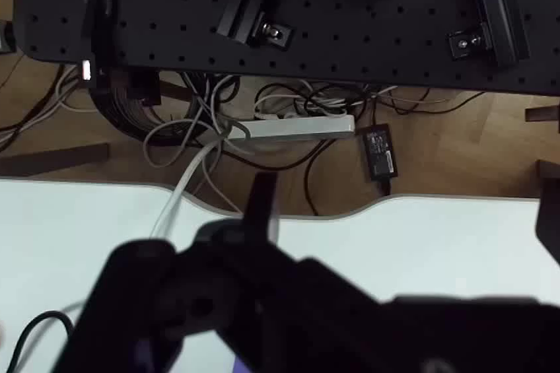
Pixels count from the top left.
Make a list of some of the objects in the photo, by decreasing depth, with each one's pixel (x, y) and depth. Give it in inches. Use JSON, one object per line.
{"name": "black power adapter", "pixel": [380, 159], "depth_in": 50.2}
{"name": "white power strip", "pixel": [322, 127], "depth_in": 49.0}

